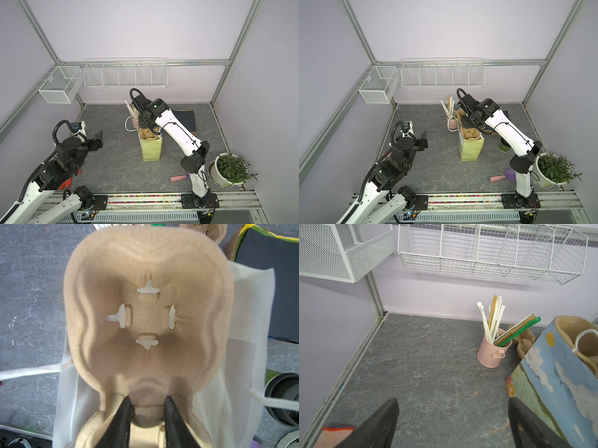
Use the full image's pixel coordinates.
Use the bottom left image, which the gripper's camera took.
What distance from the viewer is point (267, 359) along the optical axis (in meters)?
0.341

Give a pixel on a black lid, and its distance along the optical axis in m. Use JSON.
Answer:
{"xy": [293, 398], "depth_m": 0.225}

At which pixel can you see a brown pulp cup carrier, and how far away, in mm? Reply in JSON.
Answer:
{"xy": [148, 321], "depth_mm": 118}

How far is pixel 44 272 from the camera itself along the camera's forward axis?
351mm

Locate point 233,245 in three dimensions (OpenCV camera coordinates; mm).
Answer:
(190, -193, 282)

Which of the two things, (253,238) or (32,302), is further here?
(32,302)

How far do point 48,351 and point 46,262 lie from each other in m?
0.242

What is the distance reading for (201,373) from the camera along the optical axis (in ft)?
0.298

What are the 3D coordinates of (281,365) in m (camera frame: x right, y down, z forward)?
(0.347, 0.072, 0.341)

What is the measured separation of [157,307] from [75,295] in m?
0.066

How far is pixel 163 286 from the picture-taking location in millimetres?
107

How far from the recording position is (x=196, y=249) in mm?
72

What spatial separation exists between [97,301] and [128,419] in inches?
2.92

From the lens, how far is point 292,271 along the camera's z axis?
0.279m

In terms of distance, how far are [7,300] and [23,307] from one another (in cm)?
5.3

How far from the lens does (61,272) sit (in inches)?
13.73

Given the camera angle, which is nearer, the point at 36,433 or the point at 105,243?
the point at 105,243

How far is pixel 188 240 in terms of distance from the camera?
71mm

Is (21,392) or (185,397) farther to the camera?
(21,392)
